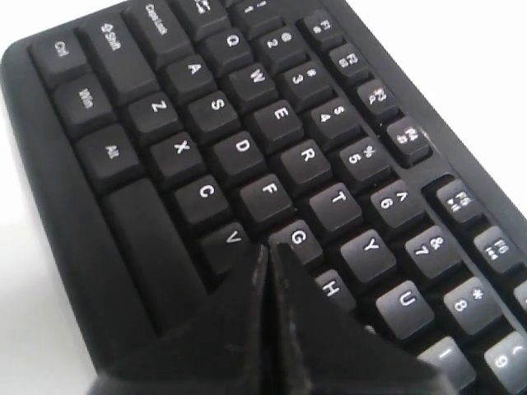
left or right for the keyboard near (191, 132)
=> Left
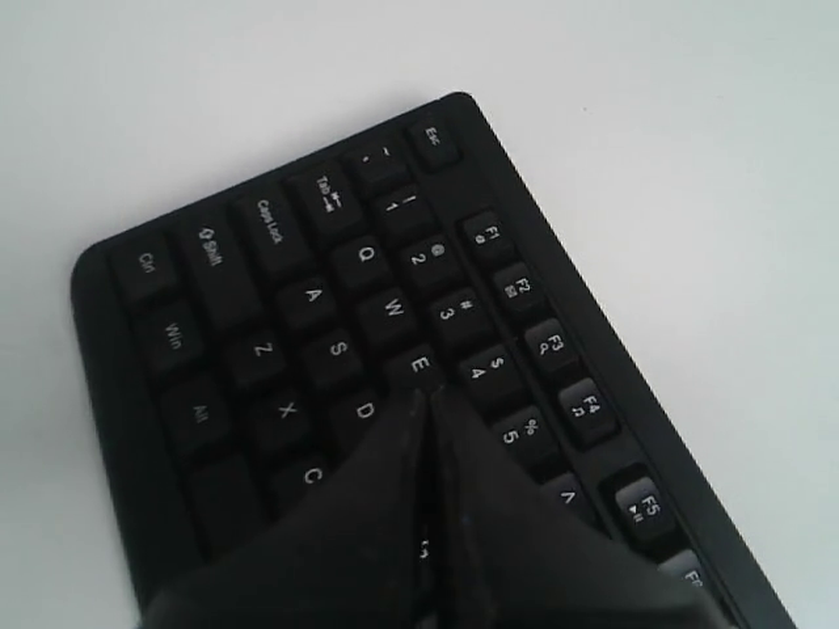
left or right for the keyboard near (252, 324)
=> Left
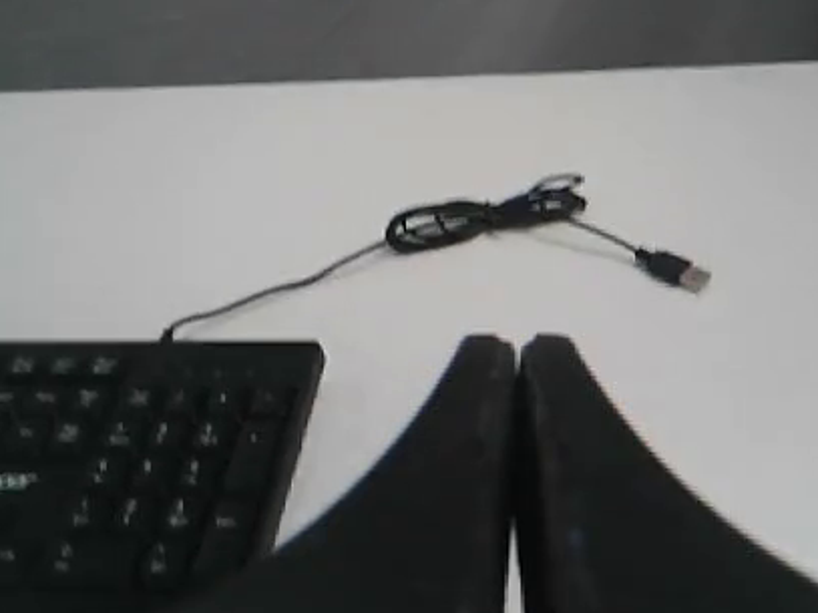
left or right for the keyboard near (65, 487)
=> Left
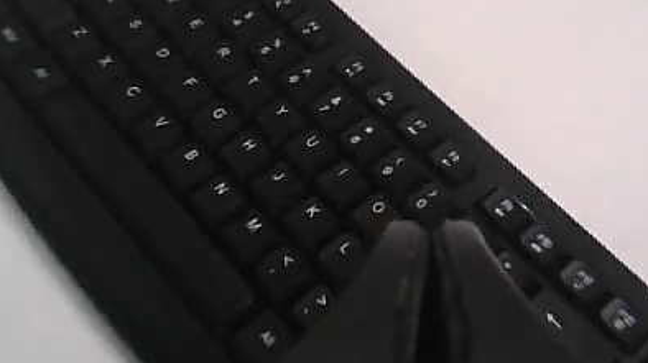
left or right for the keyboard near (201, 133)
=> Left
